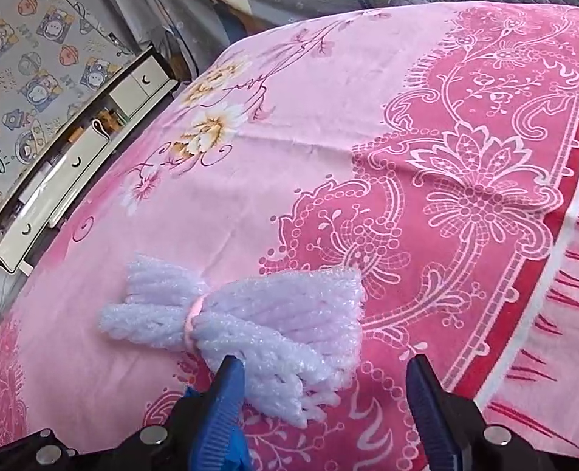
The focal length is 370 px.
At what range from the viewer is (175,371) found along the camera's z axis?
185mm

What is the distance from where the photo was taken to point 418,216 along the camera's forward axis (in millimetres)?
164

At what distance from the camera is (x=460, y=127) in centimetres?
18.7

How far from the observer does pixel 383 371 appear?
0.429 ft

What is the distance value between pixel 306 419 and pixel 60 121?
113.48 inches

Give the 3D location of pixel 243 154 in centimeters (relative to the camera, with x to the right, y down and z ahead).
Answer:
(-3.5, -6.2, 28.0)

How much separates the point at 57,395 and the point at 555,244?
321 mm

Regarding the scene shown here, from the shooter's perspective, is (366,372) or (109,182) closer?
(366,372)

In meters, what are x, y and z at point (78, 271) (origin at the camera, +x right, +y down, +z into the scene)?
(-0.205, 0.030, 0.319)

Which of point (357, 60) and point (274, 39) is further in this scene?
point (274, 39)

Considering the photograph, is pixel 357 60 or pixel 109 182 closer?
pixel 357 60

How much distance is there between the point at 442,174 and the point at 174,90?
3022mm

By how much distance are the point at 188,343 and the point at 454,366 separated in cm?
12.7

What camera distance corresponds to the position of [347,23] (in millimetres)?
360

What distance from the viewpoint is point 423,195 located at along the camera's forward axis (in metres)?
0.171

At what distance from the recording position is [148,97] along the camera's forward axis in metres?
2.648

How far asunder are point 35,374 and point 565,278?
14.71 inches

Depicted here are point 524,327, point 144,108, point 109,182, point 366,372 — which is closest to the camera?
point 524,327

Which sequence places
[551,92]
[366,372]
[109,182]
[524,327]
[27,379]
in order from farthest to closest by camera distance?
1. [109,182]
2. [27,379]
3. [551,92]
4. [366,372]
5. [524,327]

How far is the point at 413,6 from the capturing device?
0.318m

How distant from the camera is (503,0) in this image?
837mm

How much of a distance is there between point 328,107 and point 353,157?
72 mm

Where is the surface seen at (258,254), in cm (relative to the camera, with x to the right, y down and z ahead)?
(-1.7, 1.0, 20.4)
